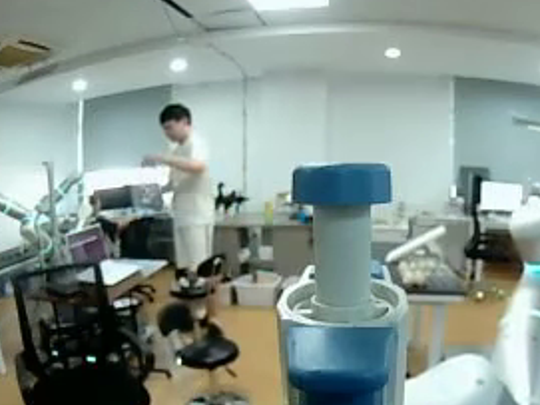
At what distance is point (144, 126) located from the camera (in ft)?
18.987

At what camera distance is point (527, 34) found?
3.177m

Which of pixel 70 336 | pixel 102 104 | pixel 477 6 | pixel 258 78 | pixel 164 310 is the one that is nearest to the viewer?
pixel 70 336

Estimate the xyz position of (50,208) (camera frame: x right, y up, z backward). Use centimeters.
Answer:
(-160.3, 2.1, -280.3)

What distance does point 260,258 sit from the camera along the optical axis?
417.1cm

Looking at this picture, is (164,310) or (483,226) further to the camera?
(483,226)

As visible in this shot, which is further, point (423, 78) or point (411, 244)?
point (423, 78)

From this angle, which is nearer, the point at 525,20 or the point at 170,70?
the point at 525,20

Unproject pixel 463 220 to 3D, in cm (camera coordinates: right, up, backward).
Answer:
(210.7, -15.3, -431.2)

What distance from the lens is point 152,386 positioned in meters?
2.434

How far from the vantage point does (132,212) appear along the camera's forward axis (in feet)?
18.724

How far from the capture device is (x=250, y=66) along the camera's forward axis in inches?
195.30

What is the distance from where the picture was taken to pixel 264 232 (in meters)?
4.348

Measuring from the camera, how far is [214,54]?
4.349 metres

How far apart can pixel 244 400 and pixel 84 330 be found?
103.9cm

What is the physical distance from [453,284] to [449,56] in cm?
320.3

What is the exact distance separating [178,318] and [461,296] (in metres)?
1.441

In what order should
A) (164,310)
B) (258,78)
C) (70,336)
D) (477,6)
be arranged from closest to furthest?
(70,336), (164,310), (477,6), (258,78)

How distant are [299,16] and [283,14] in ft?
0.505

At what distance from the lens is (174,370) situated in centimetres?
267.2

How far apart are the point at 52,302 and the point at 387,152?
4.289 metres

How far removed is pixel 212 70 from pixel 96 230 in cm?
321.6

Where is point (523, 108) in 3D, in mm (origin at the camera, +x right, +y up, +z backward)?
(3177, 1352, -4708)
